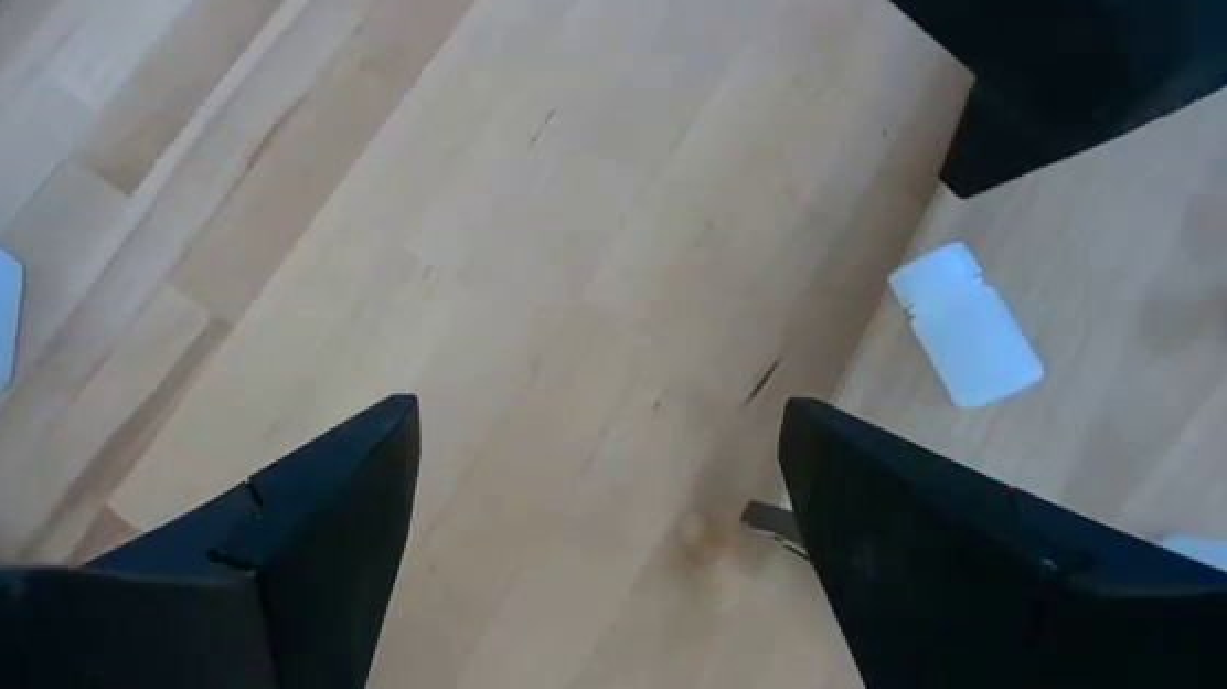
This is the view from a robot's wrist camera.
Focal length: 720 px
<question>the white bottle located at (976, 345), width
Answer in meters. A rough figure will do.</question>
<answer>0.03 m or so.</answer>
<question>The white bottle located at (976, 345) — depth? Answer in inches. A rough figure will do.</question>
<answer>The depth is 11 in.</answer>
